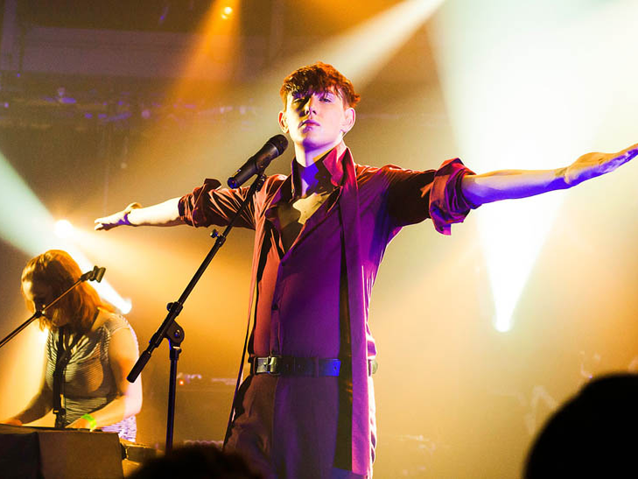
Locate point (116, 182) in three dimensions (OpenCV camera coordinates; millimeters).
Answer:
(-2257, -635, 6865)

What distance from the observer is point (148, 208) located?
3007 mm

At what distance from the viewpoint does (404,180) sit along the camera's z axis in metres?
2.25

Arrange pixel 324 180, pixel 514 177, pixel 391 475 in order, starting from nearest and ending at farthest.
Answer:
pixel 514 177
pixel 324 180
pixel 391 475

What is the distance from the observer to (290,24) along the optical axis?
6476mm

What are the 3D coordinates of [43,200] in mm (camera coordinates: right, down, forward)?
(-3018, -422, 6717)

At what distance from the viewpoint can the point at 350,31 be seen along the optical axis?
20.7ft

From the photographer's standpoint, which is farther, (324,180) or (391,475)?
(391,475)

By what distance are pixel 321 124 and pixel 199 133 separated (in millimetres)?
4533

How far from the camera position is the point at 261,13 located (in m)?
6.80

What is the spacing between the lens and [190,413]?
6.08 metres

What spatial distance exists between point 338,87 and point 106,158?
4.87 meters

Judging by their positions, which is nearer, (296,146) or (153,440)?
(296,146)

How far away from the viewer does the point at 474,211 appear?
254 inches

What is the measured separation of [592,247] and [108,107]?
522cm

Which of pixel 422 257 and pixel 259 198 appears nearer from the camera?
pixel 259 198

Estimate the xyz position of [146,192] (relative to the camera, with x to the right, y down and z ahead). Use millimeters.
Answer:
(-1932, -530, 6895)

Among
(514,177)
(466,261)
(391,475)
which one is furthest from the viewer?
(466,261)

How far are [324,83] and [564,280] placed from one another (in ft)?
15.8

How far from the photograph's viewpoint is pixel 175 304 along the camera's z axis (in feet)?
7.75

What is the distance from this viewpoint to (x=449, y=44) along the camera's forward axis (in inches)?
251

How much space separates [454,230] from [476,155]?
838 mm

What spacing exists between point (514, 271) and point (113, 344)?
4295 mm
